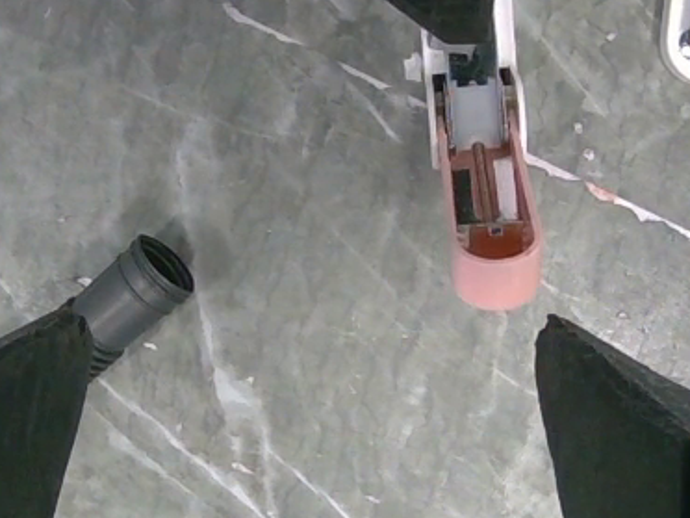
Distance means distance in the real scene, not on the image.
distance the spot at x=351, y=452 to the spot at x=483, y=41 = 14 centimeters
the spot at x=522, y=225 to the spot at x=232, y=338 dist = 11 centimeters
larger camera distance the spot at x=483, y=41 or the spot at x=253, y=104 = The spot at x=253, y=104
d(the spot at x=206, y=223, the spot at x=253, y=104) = 4 centimeters
